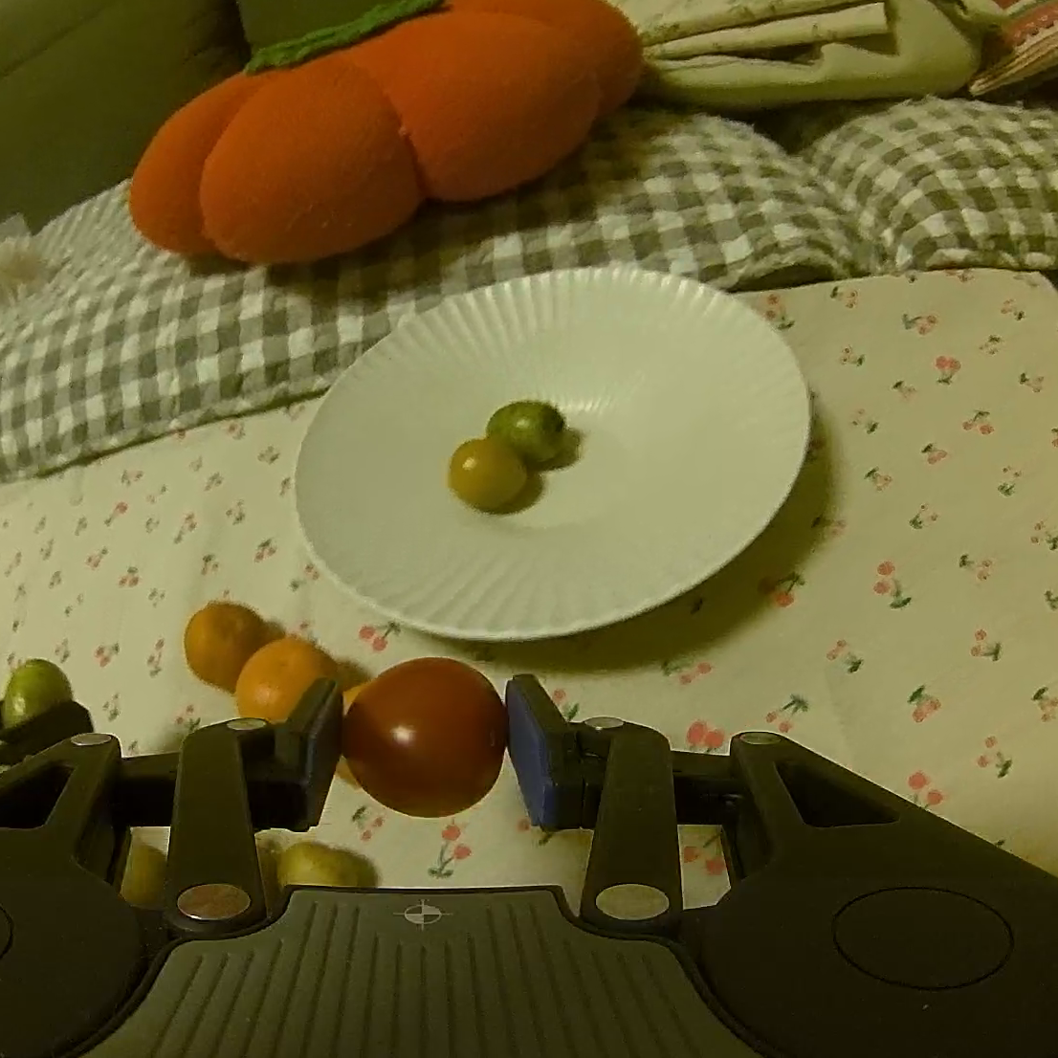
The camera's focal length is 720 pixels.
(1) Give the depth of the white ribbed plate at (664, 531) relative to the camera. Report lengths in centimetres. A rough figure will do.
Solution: That's 25 cm.
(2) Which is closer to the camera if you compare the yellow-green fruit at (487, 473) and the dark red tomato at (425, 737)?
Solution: the dark red tomato
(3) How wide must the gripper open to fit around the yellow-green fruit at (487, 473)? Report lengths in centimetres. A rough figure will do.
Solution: The yellow-green fruit at (487, 473): about 3 cm.
